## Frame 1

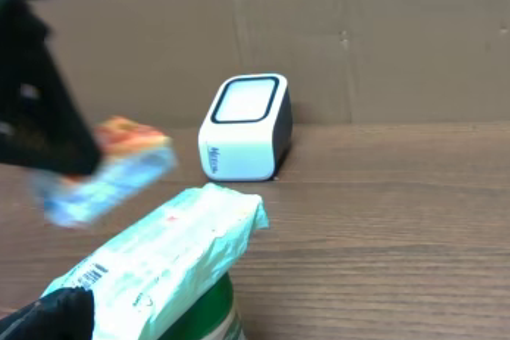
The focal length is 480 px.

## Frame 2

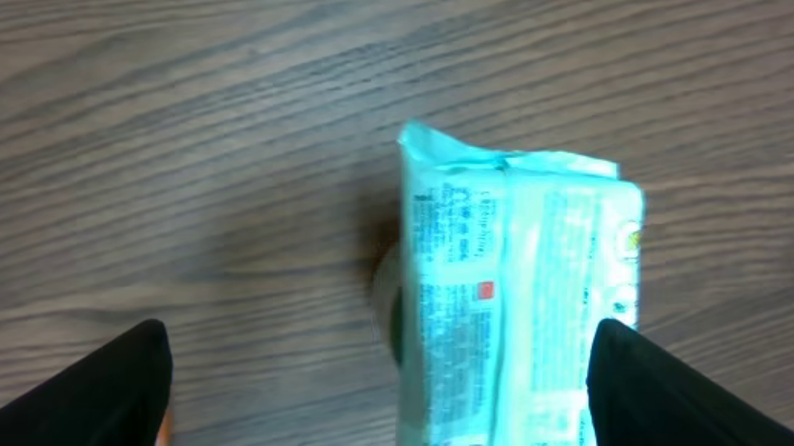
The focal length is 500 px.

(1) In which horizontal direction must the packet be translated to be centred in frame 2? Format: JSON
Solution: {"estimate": "left"}
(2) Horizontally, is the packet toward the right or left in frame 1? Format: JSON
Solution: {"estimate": "left"}
